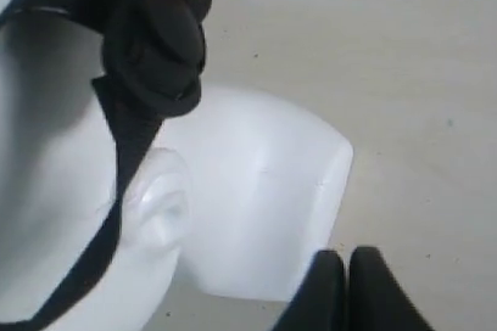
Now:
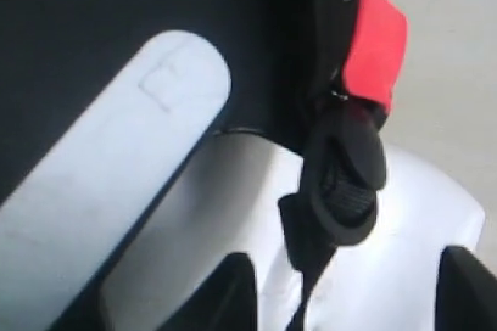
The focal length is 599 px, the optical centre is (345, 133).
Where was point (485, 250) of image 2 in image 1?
[355, 183]
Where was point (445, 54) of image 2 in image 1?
[306, 2]
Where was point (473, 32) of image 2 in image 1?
out of view
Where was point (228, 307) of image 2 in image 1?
on the gripper
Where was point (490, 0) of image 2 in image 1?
out of view
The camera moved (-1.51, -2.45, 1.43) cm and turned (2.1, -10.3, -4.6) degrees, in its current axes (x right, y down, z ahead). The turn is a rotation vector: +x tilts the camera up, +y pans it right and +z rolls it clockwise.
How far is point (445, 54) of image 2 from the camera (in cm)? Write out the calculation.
Same point in image 1: (306, 2)
Lens distortion: small
Without the rotation = (306, 2) rotated by (-2.1, 10.3, 4.6) degrees = (424, 26)
Disparity in y = 26 - 54 = -28 px
Pixels from centre = 26 - 133 = -107 px
Depth = (focal length × move down - pixels from centre × move ahead) / disparity = (599 × (-2.45) - (-107) × 1.43) / (-28) = (-1467.55 - (-153.01)) / (-28) = -1314.54 / (-28) = 46.9 cm
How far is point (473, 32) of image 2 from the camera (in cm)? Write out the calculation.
Same point in image 1: out of view, so can't triangulate
Estimated depth ≈ 46.6 cm
